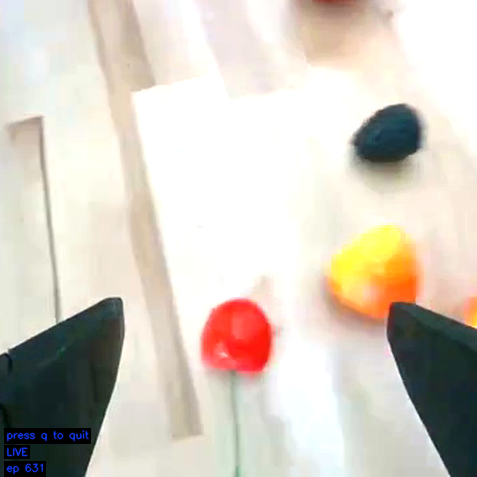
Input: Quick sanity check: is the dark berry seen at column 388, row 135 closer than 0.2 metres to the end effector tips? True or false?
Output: True
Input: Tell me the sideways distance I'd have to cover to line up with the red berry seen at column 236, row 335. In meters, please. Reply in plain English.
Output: 0.004 metres left, approximately.
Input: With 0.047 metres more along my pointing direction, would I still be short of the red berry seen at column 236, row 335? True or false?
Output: False
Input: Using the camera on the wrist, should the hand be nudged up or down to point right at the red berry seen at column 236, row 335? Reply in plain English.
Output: That's a move down.
